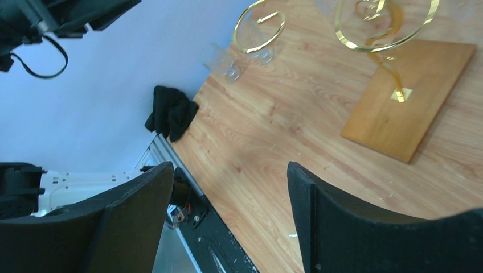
Could a parallel gripper set to 200 millimetres close around the black cloth at x=175, y=109? Yes or no? Yes.
Find the distance between the base block at x=388, y=124 and the camera. (in mm) Digits only. 413
